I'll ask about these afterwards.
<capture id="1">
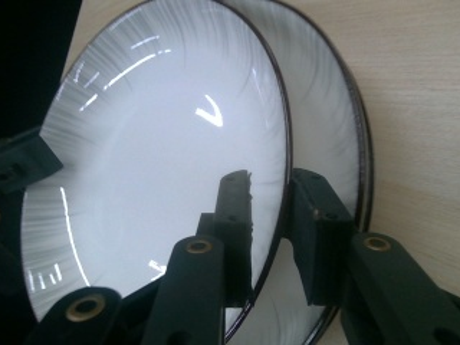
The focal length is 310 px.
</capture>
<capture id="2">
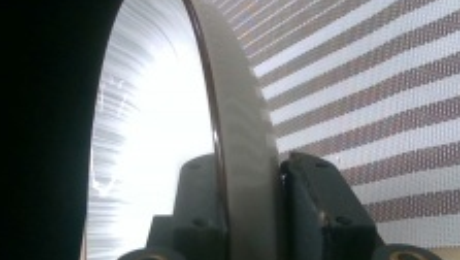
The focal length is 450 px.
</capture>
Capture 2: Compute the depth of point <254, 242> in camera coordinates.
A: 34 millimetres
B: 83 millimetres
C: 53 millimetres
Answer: B
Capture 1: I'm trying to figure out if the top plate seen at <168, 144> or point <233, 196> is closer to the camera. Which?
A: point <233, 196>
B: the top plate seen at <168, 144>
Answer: A
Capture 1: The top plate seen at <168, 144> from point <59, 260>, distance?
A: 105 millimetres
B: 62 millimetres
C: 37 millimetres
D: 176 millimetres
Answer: A
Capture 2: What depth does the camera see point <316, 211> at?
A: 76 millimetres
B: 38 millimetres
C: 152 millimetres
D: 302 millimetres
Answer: A
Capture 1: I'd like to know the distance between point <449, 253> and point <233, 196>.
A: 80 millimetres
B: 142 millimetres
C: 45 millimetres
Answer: A
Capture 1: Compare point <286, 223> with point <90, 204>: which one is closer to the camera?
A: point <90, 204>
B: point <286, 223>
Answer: B
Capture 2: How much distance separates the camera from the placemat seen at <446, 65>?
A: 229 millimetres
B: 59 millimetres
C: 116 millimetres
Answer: A
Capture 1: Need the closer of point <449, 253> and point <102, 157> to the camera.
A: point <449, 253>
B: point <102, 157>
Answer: A
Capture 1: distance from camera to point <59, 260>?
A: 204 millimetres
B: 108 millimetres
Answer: A
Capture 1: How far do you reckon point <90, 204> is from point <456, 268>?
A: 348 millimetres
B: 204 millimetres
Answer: B
